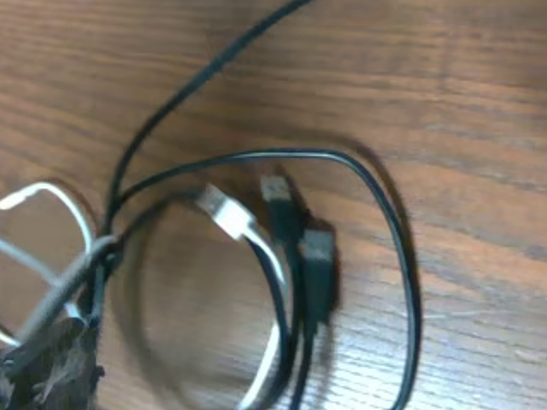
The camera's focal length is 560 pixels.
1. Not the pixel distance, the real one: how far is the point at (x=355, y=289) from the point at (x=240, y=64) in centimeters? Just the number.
12.8
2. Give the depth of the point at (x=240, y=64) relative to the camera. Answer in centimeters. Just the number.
28.5
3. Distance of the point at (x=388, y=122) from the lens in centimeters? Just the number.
24.7
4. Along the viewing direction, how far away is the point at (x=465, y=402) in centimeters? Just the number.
22.5
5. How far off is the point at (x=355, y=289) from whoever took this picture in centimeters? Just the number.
24.9
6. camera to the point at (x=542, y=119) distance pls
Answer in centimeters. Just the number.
21.7
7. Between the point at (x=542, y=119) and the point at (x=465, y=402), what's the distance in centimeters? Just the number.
11.9
